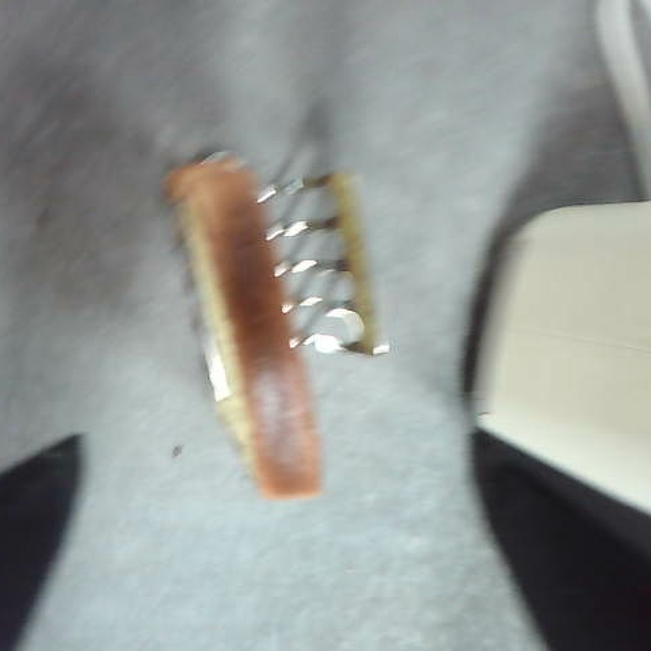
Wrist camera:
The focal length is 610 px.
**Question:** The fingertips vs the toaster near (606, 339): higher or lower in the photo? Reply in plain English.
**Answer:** In the photo, the fingertips appear lower than the toaster near (606, 339).

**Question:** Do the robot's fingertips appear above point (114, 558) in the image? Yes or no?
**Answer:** Yes.

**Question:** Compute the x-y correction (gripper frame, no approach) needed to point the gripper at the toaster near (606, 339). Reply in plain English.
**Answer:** Move the gripper 14.8 centimetres right and 3.2 centimetres down.

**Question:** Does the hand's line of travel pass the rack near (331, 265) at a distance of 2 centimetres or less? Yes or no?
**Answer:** No.

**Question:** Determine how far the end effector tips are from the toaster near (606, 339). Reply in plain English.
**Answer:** I'd put it at 20.9 centimetres.

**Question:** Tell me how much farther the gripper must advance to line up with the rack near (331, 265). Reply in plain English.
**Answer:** The rack near (331, 265) is 20.3 centimetres ahead.

